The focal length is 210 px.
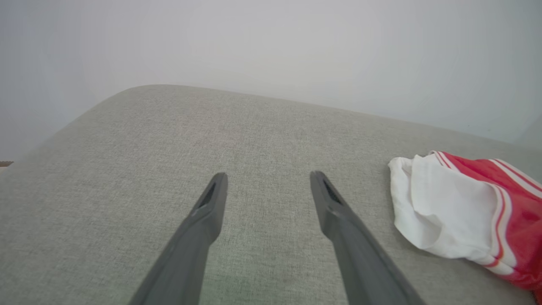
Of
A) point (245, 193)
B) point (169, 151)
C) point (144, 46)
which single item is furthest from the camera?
point (144, 46)

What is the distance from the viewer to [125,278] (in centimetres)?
13.6

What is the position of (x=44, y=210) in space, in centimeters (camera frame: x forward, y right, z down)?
(17.1, -19.6, 5.5)

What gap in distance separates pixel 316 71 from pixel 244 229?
0.425 m

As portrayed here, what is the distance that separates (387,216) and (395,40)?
0.420m

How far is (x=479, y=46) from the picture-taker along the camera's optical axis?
0.432 meters

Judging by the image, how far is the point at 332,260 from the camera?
155mm

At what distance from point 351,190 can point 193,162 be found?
166 mm

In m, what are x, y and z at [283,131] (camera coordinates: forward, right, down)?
(0.283, 0.018, -0.021)

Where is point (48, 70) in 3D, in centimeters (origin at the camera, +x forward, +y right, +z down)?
(52.3, -59.1, -20.6)

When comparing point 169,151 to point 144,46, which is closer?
point 169,151

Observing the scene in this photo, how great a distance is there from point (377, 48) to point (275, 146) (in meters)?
0.373

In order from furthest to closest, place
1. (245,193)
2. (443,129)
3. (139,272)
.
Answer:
(443,129) → (245,193) → (139,272)

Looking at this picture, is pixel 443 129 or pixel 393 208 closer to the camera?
pixel 393 208

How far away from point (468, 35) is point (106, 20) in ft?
2.635

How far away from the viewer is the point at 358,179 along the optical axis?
0.720 ft

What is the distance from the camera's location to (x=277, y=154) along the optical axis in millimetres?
240

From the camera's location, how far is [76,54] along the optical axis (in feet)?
1.649

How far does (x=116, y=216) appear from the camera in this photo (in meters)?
0.170

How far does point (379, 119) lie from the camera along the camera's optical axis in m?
0.354

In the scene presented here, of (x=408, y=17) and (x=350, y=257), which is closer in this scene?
(x=350, y=257)

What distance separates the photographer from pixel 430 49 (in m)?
0.445

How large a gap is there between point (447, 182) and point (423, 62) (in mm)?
390
